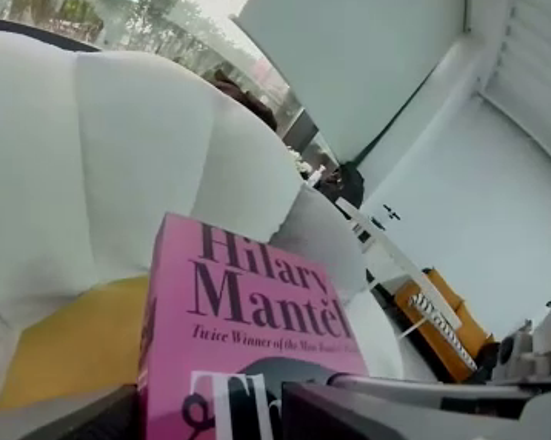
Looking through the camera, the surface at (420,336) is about 215.0 cm away.
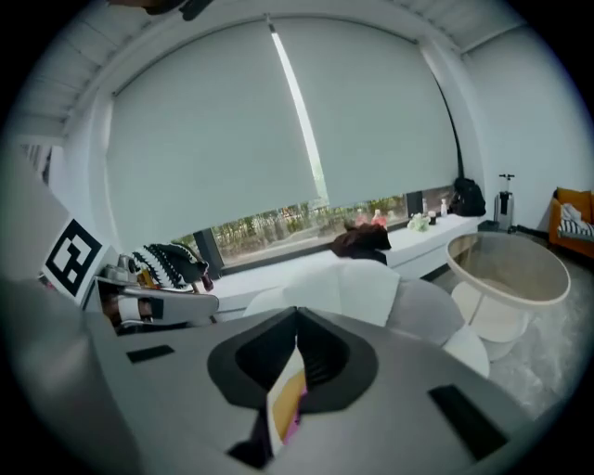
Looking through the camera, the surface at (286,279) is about 75.0 cm away.
